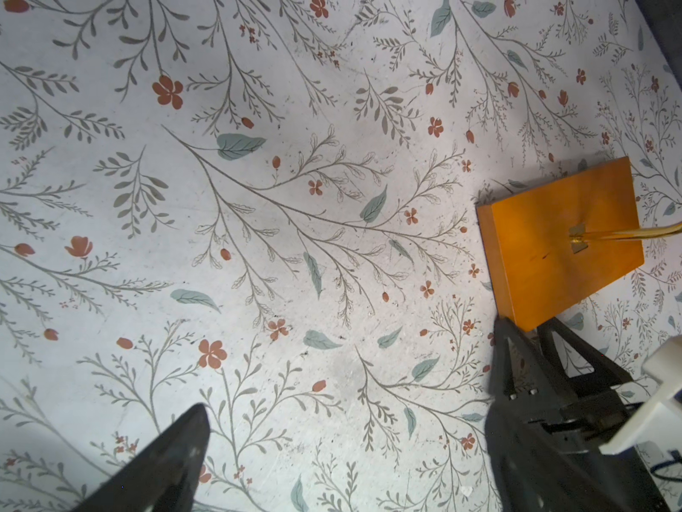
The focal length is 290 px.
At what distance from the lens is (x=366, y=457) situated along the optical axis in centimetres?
23.8

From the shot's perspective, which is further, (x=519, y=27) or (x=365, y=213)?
(x=519, y=27)

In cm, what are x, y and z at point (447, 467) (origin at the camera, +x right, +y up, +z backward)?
(10.0, -18.4, -26.6)

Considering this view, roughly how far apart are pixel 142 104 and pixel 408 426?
0.302m

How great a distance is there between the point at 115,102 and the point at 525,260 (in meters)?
0.337

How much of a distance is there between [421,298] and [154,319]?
0.204 meters

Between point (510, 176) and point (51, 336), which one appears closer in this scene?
point (51, 336)

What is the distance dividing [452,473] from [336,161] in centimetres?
28.6

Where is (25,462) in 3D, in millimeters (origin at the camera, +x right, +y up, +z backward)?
(-181, -111, -167)

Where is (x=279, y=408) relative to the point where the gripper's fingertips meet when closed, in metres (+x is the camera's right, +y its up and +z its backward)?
(-0.047, -0.055, -0.120)

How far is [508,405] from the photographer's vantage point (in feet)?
0.821

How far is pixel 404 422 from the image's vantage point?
0.820ft

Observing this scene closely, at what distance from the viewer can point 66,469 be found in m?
0.174

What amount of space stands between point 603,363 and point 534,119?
229mm

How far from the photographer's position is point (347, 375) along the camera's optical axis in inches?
9.11

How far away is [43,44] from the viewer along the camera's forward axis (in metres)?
0.167

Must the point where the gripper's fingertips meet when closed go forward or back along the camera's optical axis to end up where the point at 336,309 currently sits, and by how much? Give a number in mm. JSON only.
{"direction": "forward", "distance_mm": 134}

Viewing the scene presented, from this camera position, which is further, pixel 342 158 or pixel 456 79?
pixel 456 79

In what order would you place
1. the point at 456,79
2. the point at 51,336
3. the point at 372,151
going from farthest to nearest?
the point at 456,79
the point at 372,151
the point at 51,336

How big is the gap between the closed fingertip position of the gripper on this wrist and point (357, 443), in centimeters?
16.9

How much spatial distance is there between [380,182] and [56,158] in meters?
0.210

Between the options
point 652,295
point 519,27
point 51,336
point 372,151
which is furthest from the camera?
point 652,295

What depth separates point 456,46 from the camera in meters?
0.261

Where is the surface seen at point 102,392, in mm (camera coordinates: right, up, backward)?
(-147, -78, -179)

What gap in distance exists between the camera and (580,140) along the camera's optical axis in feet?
1.043

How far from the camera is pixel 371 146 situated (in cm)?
23.5

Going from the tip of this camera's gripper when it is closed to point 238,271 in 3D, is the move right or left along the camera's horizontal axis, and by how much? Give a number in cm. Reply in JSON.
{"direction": "left", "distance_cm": 7.3}
